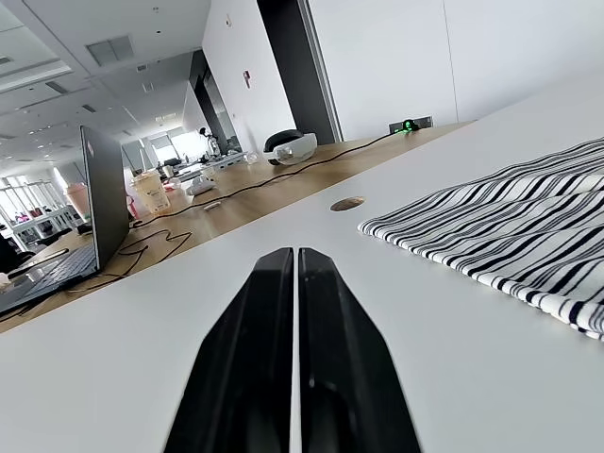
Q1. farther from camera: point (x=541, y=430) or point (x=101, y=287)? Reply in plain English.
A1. Point (x=101, y=287) is the farther one.

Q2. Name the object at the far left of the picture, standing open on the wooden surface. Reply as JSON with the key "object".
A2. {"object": "laptop"}

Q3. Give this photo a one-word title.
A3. Workspace

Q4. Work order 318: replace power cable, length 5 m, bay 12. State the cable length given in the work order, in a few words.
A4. 5 m

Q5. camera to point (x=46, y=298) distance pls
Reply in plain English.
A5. Depth: 18.5 in.

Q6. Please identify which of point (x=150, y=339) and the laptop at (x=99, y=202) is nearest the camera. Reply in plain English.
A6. Should be point (x=150, y=339).

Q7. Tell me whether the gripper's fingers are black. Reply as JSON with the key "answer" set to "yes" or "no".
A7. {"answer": "yes"}

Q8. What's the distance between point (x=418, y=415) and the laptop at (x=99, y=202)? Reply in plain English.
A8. Straight line: 23.3 in.

